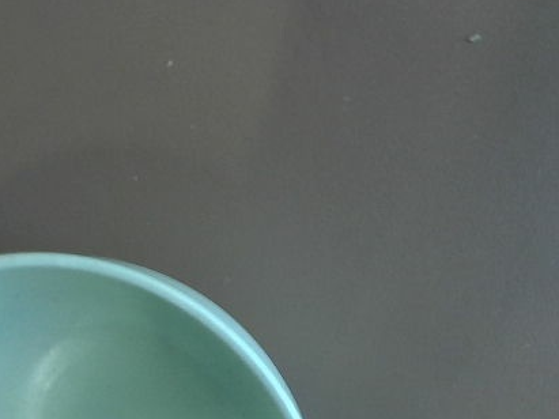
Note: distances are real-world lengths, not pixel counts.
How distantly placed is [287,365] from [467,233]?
2.72 inches

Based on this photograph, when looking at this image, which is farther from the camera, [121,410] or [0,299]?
[121,410]

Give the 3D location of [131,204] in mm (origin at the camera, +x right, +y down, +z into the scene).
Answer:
(-47, -2, 198)

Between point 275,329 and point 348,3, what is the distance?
0.336 feet

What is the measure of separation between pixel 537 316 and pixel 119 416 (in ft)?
0.442

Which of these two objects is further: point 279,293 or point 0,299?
point 279,293

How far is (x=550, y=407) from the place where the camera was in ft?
0.633

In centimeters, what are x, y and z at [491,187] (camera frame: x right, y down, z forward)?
(6.3, -0.7, 18.8)

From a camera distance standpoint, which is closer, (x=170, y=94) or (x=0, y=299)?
(x=0, y=299)

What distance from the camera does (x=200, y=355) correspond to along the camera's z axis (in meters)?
0.197

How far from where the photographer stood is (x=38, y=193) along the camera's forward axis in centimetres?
20.1

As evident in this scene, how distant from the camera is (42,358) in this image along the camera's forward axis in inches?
7.79

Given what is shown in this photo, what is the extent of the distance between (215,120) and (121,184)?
0.118ft

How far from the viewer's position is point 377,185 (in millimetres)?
191

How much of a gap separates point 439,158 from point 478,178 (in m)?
0.013

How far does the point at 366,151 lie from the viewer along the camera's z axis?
0.624 ft

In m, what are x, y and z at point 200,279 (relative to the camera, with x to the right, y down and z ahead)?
(-0.025, 0.022, 0.199)

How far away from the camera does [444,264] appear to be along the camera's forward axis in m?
0.192

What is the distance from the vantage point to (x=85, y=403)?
0.665ft

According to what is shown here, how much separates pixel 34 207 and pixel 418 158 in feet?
0.399

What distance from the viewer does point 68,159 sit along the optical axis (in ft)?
0.652
